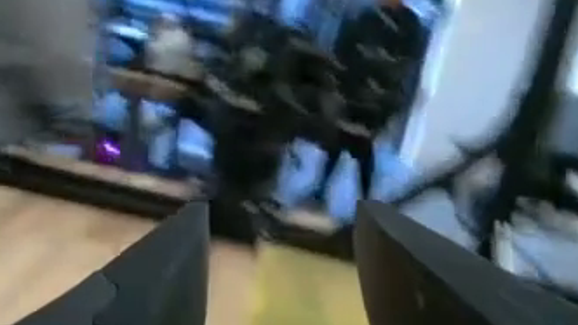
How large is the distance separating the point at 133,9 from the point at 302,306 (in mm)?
4110

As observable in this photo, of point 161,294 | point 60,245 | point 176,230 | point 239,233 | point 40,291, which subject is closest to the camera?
point 161,294

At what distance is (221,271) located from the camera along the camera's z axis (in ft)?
2.295

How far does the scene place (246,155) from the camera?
77.0cm

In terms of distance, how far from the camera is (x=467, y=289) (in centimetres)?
7.3

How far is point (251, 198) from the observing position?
805mm

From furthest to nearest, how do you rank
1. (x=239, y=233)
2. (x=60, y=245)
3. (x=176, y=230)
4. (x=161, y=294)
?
1. (x=239, y=233)
2. (x=60, y=245)
3. (x=176, y=230)
4. (x=161, y=294)

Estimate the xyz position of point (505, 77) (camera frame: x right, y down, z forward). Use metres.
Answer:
(1.447, -0.581, 3.913)

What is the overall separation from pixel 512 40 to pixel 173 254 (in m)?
4.169

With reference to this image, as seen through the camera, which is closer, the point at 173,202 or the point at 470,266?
the point at 470,266

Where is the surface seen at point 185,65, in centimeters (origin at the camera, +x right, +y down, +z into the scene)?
(-41.4, -38.8, 219.5)

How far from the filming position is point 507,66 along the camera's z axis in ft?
12.808

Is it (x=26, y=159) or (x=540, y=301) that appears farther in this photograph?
(x=26, y=159)

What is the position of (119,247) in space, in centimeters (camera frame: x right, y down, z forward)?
(-21.1, 10.6, 68.9)

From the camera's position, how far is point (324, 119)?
60.8 centimetres

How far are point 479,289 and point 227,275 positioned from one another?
2.112 ft

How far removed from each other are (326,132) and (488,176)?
0.308 m

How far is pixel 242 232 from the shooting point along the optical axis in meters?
0.800

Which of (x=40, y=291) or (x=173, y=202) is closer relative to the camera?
(x=40, y=291)

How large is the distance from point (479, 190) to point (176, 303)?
0.788 meters

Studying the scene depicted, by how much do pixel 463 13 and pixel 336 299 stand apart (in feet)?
12.041

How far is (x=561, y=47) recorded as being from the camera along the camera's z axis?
0.747 m

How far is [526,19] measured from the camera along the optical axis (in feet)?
12.647
